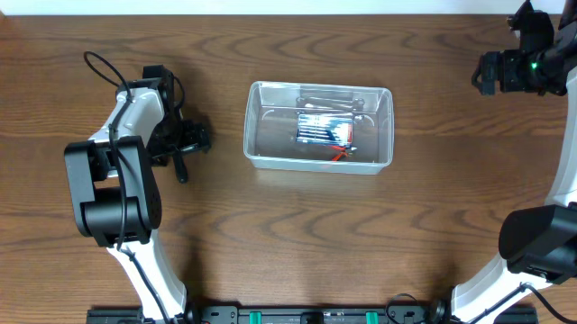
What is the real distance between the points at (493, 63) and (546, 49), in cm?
8.2
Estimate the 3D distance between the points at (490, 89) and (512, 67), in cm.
4.5
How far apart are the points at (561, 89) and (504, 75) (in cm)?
9.5
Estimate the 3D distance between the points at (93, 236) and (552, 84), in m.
0.67
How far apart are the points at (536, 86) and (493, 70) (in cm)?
6.7
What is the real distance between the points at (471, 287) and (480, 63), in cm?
36.2
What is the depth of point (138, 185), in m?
0.51
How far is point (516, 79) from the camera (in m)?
0.64
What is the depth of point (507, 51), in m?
0.64
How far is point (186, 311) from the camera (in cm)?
69.2
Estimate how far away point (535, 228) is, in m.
0.45
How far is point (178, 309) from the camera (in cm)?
66.3
